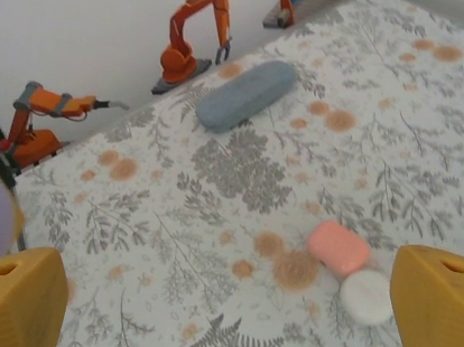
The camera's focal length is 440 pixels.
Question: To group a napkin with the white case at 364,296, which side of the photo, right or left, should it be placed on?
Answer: right

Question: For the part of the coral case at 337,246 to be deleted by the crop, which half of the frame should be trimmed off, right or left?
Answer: right

